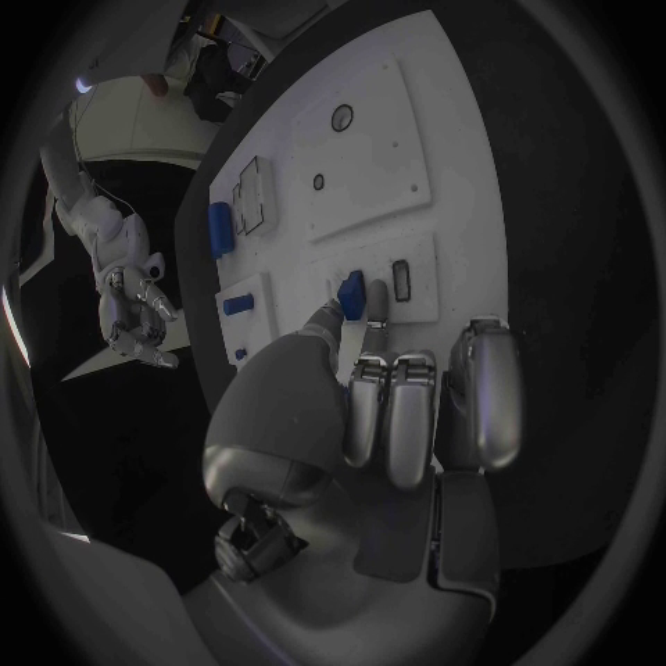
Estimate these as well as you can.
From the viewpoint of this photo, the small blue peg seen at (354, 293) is 13.2 centimeters away.
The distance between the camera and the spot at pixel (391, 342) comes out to 15.4 centimeters.
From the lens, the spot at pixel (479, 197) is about 9.3 centimeters away.
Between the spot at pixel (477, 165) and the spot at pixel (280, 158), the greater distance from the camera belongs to the spot at pixel (280, 158).
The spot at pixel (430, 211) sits 11.3 centimeters from the camera.
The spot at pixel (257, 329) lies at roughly 23.2 centimeters from the camera.
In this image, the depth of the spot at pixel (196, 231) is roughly 33.7 centimeters.
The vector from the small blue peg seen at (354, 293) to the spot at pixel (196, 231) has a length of 43.0 centimeters.
